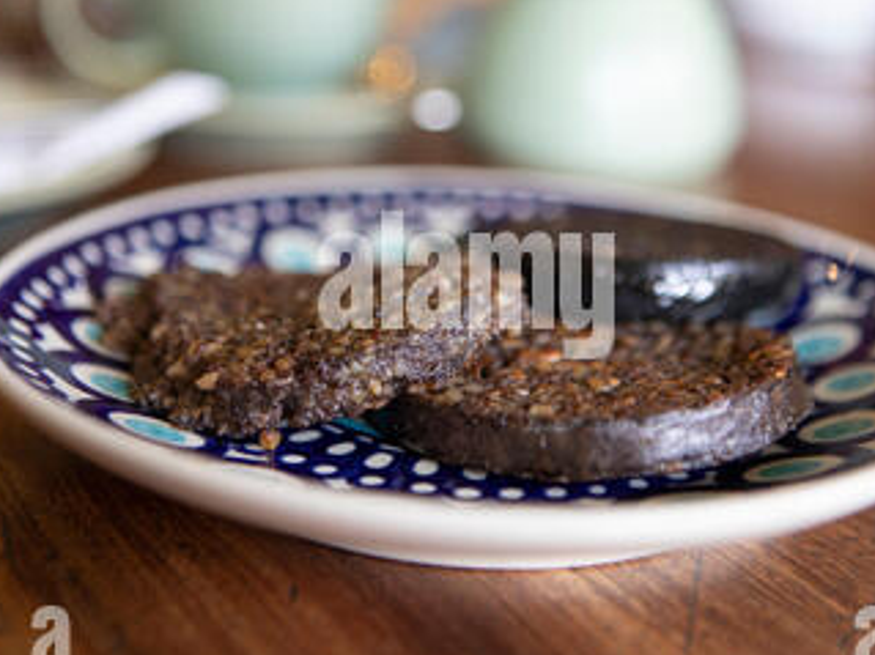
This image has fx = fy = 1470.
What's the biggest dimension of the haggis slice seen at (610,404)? 7.8 centimeters
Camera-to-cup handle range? 55.3 centimeters
